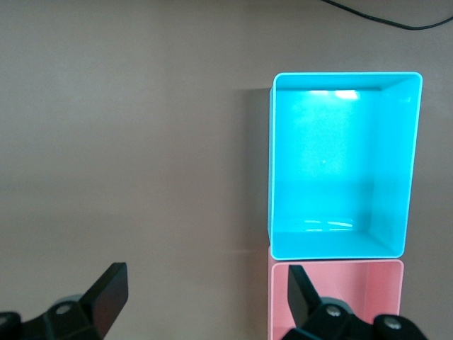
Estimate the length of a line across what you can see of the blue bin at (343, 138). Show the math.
Physical span ≈ 32.3 cm
Edge pixels: (343, 258), (346, 73)
Apparent span = √((346 - 343)² + (258 - 73)²) = 185 px
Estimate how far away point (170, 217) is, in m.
0.58
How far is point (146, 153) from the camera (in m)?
0.55
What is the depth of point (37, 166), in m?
0.56
